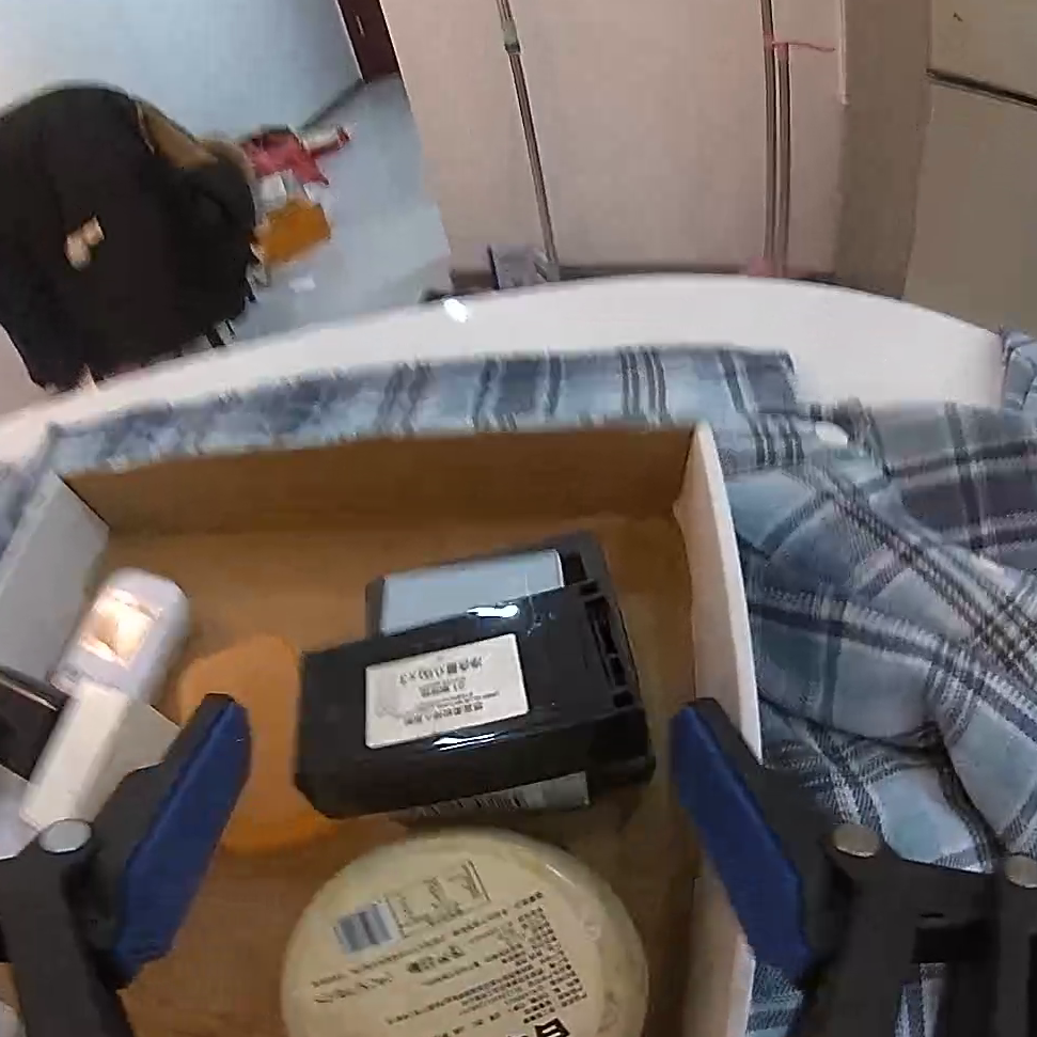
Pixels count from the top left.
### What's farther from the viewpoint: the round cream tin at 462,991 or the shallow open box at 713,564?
That would be the shallow open box.

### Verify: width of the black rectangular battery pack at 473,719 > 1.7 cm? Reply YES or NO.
YES.

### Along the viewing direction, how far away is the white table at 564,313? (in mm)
Approximately 288 mm.

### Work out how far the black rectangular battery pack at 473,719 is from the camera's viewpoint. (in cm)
Somewhere near 12.0 cm.

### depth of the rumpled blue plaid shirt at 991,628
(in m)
Roughly 0.128 m.

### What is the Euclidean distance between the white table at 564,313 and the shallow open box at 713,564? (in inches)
approx 6.9 in

